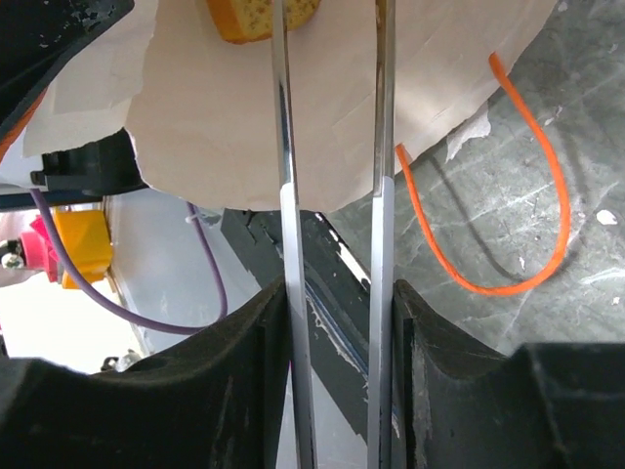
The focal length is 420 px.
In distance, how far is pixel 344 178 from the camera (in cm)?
26.5

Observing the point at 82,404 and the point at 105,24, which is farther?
the point at 105,24

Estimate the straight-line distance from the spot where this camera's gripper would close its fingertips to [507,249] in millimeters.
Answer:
115

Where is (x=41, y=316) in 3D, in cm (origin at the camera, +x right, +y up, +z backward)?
(-166.2, -50.4, -280.5)

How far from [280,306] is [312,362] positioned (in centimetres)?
26.4

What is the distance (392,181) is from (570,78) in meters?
0.11

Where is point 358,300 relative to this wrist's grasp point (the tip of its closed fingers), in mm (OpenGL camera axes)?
(24, -31, -166)

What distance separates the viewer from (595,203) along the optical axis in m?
0.18

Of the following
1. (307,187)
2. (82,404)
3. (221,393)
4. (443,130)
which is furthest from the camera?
(307,187)

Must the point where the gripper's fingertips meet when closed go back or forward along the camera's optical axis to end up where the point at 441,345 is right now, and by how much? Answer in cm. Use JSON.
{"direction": "back", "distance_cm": 6.8}

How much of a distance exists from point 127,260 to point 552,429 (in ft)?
2.77

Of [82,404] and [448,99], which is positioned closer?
[82,404]

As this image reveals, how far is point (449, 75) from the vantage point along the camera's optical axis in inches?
8.64

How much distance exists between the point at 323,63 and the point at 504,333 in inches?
7.58

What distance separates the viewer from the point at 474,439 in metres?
0.05

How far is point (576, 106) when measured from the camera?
178 millimetres

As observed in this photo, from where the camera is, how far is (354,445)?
0.34 m

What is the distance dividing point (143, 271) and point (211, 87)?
564mm

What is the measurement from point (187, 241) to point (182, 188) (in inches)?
14.06

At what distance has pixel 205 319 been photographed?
55.3 cm

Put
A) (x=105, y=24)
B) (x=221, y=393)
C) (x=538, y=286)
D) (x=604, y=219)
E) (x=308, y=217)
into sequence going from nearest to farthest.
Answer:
(x=221, y=393) → (x=105, y=24) → (x=604, y=219) → (x=538, y=286) → (x=308, y=217)

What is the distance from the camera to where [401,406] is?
0.338ft

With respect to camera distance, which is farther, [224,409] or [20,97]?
[20,97]

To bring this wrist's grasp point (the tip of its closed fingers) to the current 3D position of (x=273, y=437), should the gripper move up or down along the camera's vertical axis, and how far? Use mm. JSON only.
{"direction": "down", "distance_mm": 34}

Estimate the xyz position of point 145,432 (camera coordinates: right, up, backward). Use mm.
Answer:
(-20, -24, -54)

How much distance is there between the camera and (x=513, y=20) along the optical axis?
192 mm

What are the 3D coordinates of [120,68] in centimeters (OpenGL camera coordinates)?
(-7.7, 6.7, -18.0)
